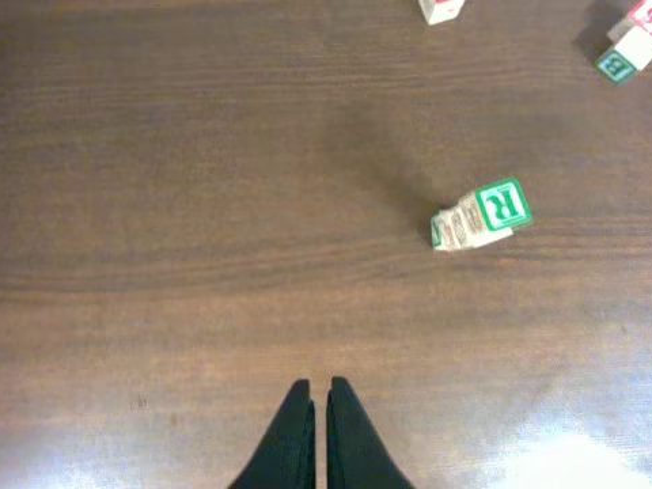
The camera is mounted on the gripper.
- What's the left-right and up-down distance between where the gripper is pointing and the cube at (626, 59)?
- To center the cube at (626, 59) on the tool axis, the gripper moves 10.6in right and 2.0in up.
